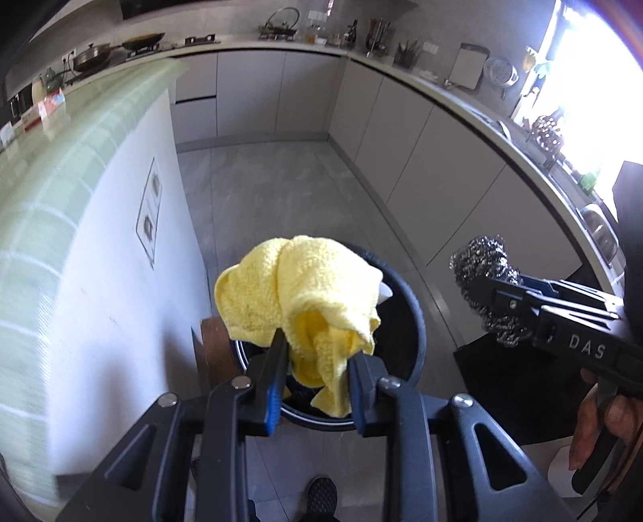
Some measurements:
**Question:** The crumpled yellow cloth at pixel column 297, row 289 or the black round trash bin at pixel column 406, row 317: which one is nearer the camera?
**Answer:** The crumpled yellow cloth, I think.

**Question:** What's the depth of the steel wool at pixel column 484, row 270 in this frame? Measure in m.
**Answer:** Looks like 0.133 m.

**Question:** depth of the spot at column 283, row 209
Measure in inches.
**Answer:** 50.4 in from the camera.

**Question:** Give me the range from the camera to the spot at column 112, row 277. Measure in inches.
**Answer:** The spot at column 112, row 277 sits about 6.8 in away.

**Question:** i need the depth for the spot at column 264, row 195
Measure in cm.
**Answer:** Maybe 131.7 cm.

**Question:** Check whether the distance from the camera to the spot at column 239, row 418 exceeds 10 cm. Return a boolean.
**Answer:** false

